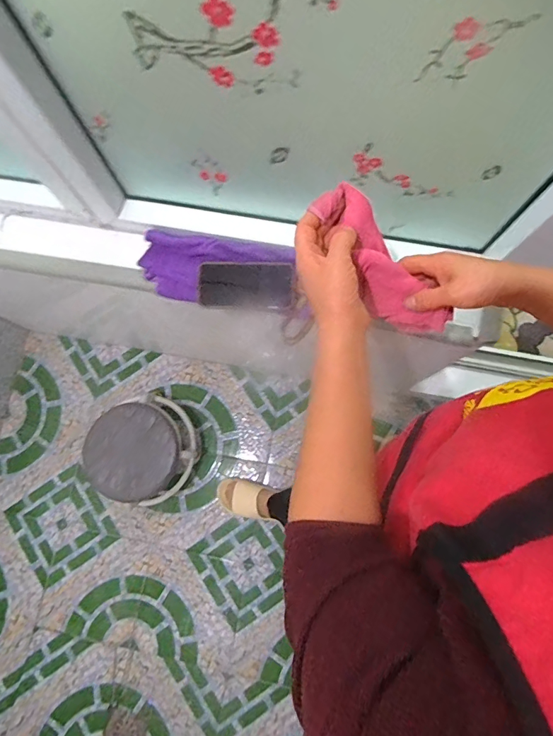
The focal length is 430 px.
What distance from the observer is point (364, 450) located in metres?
0.363

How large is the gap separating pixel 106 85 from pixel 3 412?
117.7 cm

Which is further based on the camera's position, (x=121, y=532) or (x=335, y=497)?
(x=121, y=532)

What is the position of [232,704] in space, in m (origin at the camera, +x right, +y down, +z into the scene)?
(-0.121, 0.922, 1.166)

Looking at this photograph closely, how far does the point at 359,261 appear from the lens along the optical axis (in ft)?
1.434

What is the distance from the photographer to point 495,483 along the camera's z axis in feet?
0.718

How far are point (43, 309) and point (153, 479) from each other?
0.692 m

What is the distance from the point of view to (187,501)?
132.2 cm

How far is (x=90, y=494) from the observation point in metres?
1.336

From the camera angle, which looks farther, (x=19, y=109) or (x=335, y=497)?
(x=19, y=109)

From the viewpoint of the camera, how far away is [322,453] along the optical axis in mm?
360

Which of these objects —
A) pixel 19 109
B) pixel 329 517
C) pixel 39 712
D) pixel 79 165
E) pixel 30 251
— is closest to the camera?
pixel 329 517

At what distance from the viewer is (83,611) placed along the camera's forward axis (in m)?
1.264

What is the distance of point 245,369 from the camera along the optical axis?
141.6cm

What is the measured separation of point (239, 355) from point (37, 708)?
3.797 ft

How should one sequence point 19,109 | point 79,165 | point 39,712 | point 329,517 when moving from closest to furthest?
point 329,517, point 19,109, point 79,165, point 39,712

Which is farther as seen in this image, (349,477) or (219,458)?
(219,458)

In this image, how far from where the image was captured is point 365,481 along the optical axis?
35.4cm

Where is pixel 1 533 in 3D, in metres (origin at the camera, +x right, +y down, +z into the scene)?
(-0.851, 0.512, 1.316)

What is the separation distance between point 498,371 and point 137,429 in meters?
1.039

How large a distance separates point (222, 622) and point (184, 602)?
124 mm

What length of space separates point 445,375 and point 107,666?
4.227 feet

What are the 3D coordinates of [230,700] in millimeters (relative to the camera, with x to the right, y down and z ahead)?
(-125, 914, 1171)
